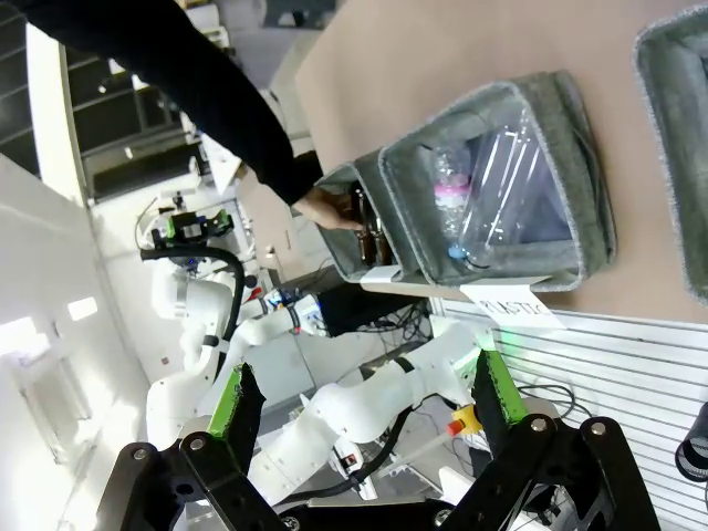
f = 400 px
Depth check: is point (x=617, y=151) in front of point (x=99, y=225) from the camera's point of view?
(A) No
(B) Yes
(B) Yes
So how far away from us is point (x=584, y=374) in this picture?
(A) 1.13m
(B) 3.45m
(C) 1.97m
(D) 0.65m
(D) 0.65m
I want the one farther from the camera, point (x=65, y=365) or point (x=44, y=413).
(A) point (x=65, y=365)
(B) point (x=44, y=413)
(A) point (x=65, y=365)
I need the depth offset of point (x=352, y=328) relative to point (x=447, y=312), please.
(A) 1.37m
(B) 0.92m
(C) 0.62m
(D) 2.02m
(B) 0.92m
